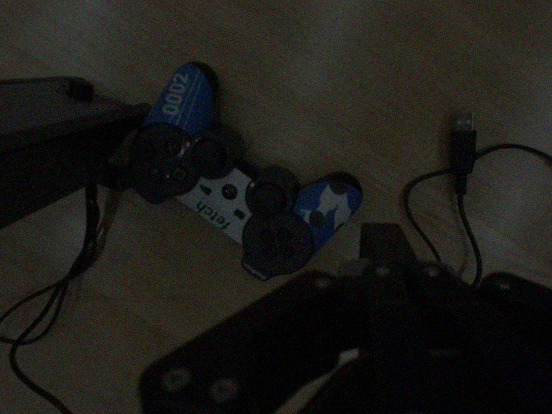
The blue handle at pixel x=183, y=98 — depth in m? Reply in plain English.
Around 0.273 m.

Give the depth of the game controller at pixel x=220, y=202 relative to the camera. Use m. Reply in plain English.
Around 0.279 m.

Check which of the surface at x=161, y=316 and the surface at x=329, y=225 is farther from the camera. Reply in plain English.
It would be the surface at x=161, y=316.

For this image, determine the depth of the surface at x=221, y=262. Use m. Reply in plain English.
It's roughly 0.335 m from the lens.

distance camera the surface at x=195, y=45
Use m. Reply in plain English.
That's 0.301 m.

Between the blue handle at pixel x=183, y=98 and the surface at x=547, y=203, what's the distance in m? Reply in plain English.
It comes to 0.266 m.

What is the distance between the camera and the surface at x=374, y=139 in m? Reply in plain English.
The camera is 0.300 m from the surface at x=374, y=139.

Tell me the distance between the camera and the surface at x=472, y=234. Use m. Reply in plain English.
That's 0.299 m.

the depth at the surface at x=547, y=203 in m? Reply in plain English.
About 0.294 m.

